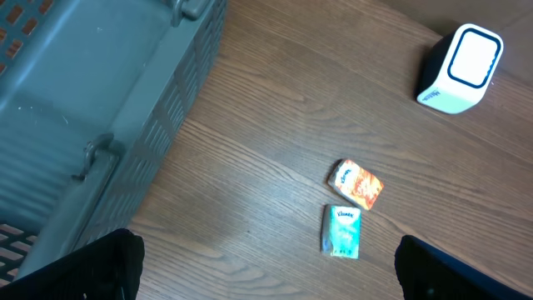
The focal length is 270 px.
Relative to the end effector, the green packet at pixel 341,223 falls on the right.
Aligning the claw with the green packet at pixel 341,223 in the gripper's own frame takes 0.11 meters to the right and 0.20 meters down.
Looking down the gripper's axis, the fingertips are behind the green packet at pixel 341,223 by 0.25 meters.
